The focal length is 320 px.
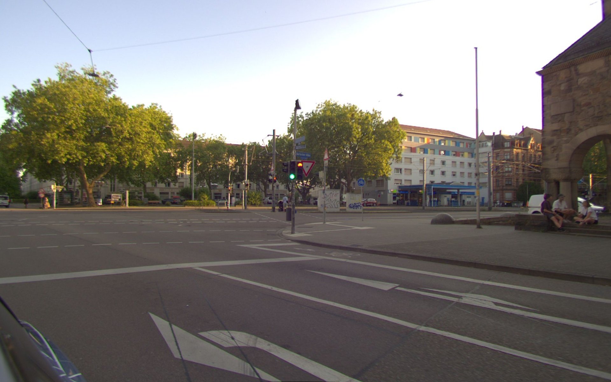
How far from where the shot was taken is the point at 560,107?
514 inches

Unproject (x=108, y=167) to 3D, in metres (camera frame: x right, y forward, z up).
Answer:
(-30.39, 50.33, 3.39)

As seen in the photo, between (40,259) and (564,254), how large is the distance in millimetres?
12643

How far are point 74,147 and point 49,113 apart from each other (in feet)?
17.5

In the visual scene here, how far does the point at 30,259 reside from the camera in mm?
7639

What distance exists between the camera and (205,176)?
75758 millimetres

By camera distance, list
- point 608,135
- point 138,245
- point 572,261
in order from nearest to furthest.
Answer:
point 572,261
point 138,245
point 608,135

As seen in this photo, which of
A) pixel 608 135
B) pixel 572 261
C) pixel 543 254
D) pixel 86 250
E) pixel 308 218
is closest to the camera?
pixel 572 261

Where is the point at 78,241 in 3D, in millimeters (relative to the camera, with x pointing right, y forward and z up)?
(-7602, 10851, -1704)

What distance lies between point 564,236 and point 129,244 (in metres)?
14.5

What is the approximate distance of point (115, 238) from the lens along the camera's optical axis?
38.5 ft

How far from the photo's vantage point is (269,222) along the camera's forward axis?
20510 millimetres

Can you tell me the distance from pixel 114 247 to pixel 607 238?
15.4m

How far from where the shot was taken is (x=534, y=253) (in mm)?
7944

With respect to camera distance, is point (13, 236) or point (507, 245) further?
point (13, 236)

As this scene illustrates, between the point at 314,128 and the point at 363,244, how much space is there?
4942cm

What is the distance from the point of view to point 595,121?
12.0 meters

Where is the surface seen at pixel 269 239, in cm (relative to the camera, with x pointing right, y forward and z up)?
(-124, 1248, -191)

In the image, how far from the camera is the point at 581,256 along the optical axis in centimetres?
747

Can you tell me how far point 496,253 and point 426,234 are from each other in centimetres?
427

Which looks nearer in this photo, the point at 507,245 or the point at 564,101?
the point at 507,245

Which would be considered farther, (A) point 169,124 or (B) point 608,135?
(A) point 169,124

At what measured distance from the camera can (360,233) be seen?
13.5 m
